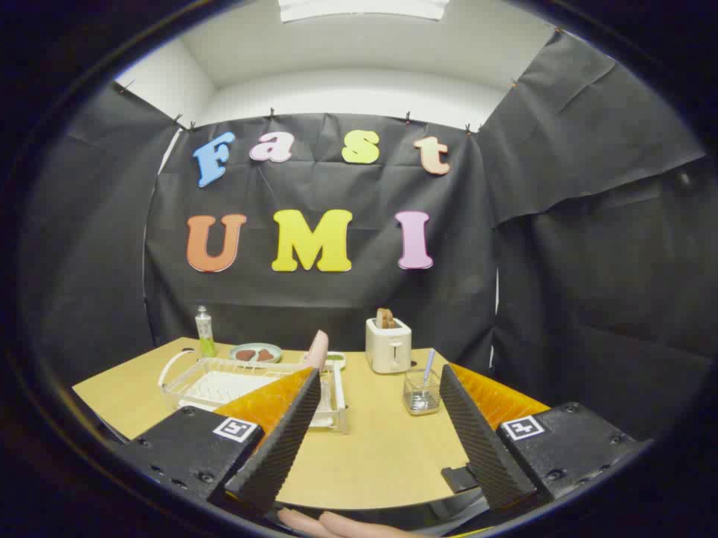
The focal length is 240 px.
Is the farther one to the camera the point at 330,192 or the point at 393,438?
the point at 330,192

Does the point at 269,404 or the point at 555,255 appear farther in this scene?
the point at 555,255

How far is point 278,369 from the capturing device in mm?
675

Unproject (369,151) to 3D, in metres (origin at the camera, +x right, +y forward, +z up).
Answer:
(0.041, 1.100, 0.695)

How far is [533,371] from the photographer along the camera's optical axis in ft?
2.271

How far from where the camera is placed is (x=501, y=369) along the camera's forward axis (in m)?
0.917

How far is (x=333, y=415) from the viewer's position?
14.85 inches

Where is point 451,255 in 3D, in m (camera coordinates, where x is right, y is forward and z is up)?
(0.437, 1.088, 0.074)

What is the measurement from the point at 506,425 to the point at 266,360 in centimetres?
83.6

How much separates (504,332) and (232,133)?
6.153 feet

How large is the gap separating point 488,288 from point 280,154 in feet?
4.223

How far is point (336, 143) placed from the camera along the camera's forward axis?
1079 mm

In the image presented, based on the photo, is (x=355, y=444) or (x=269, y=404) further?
(x=355, y=444)

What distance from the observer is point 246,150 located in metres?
1.015

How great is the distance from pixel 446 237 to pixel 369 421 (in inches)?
37.93

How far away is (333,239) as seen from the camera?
1.048 m

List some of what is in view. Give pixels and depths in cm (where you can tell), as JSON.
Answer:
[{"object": "white dish rack", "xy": [225, 385], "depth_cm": 51.4}, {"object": "toaster", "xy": [388, 345], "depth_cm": 69.9}, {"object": "pink plate", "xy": [318, 349]}, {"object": "clear basket", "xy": [422, 392]}]

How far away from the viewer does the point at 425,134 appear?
1.145m
